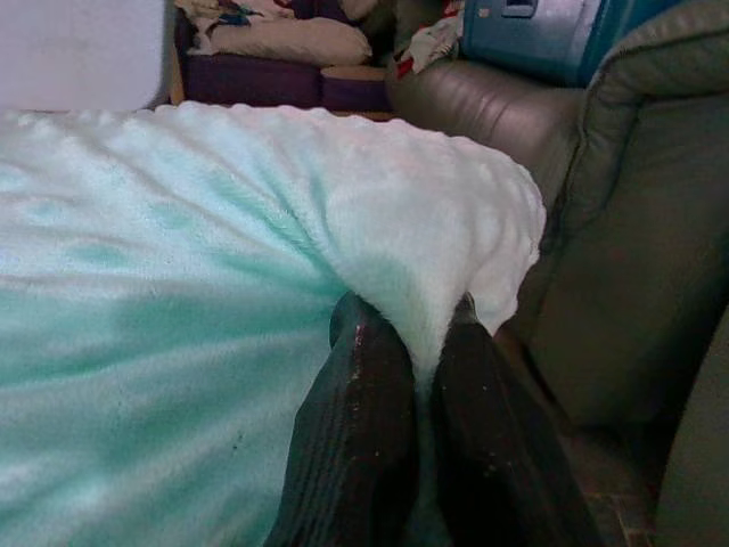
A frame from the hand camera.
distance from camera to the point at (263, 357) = 9.5 centimetres.
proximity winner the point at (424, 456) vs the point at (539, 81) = The point at (424, 456).
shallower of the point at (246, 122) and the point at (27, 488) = The point at (27, 488).
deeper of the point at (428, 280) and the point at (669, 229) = The point at (669, 229).
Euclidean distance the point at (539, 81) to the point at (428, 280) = 80.9 centimetres.
